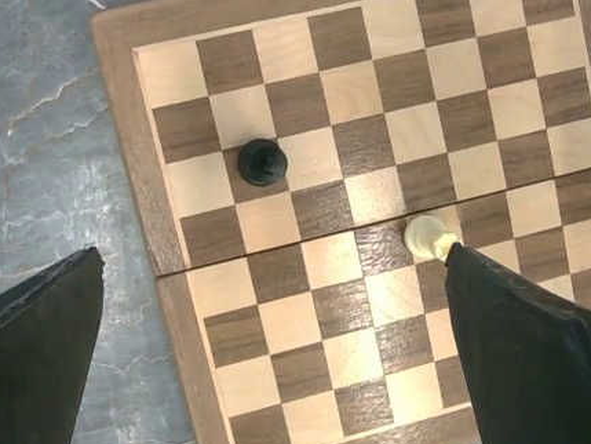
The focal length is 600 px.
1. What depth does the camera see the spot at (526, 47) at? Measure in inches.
Looks like 13.3 in.
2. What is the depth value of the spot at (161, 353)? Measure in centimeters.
The spot at (161, 353) sits about 35.6 cm away.
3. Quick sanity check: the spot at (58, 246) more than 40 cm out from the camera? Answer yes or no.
no
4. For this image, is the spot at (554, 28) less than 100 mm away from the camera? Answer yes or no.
no
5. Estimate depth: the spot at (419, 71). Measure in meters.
The depth is 0.330 m.
